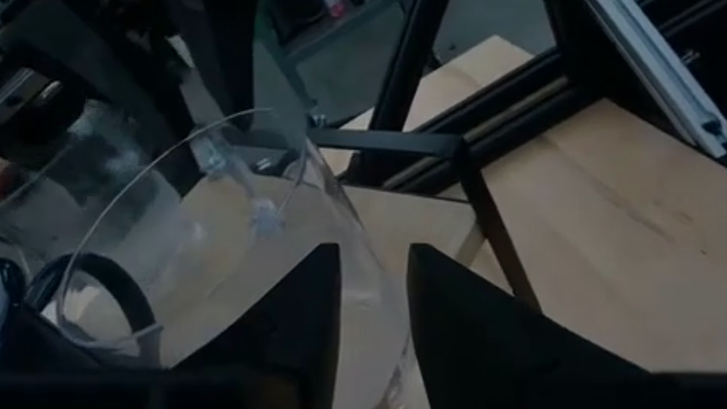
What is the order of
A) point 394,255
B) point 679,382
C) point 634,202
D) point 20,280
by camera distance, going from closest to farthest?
point 679,382 < point 20,280 < point 394,255 < point 634,202

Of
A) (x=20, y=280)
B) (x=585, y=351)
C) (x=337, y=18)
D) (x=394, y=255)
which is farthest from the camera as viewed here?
(x=337, y=18)

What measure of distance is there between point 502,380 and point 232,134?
123mm

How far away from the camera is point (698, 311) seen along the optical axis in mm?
282

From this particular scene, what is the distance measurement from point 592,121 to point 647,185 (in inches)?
3.33

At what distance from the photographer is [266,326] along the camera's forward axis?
0.228 feet

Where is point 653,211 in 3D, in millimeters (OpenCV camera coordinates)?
(181, 4, 335)

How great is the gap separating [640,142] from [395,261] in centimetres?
26.7

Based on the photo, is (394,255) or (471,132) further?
(471,132)

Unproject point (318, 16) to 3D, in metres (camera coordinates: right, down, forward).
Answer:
(-0.208, -0.862, 2.349)

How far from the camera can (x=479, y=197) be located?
188 mm

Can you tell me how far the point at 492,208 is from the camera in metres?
0.19

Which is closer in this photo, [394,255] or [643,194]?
[394,255]

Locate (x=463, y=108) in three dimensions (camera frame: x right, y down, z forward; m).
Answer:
(0.088, -0.086, 0.467)

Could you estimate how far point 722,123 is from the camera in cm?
34.1

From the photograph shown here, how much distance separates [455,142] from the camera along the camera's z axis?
6.95 inches

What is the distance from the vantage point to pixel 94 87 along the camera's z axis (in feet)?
0.62

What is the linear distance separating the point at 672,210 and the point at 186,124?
29.5cm

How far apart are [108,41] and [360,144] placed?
0.318 ft

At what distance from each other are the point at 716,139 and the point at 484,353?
0.35 meters

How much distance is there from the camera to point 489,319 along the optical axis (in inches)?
2.86

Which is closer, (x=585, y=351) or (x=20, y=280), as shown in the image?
(x=585, y=351)

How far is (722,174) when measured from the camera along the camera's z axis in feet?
1.09
